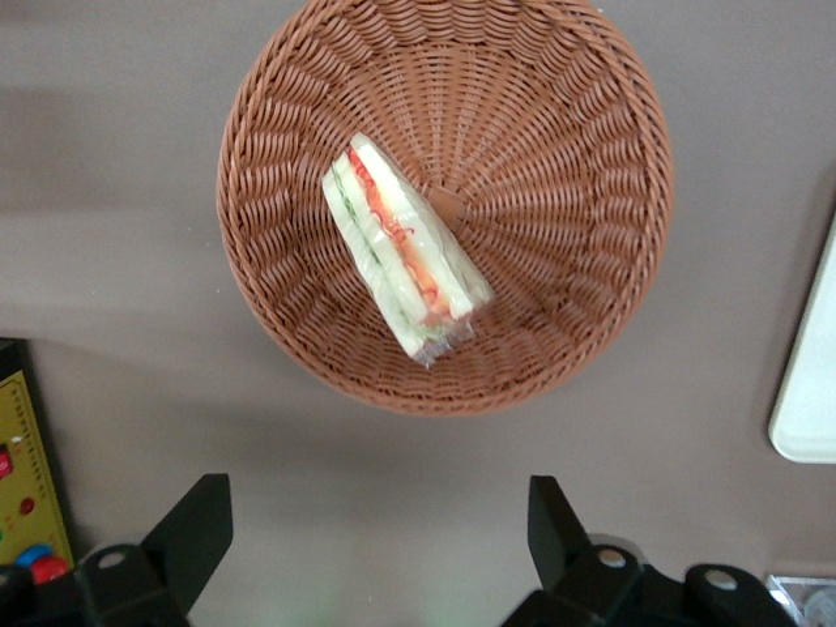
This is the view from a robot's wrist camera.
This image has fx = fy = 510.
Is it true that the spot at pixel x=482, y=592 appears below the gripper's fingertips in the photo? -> Yes.
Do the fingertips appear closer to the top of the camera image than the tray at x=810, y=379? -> No.
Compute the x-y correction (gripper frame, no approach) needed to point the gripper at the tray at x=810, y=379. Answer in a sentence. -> The in-plane displacement from the gripper axis to the tray at x=810, y=379 amounts to 340 mm right and 40 mm down.
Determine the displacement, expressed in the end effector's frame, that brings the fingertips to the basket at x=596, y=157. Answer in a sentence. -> The hand-frame displacement from the fingertips to the basket at x=596, y=157 is 134 mm right, 132 mm up and 208 mm forward.
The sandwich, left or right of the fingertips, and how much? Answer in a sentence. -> The left/right gap between the gripper fingers and the sandwich measures 4 mm right.
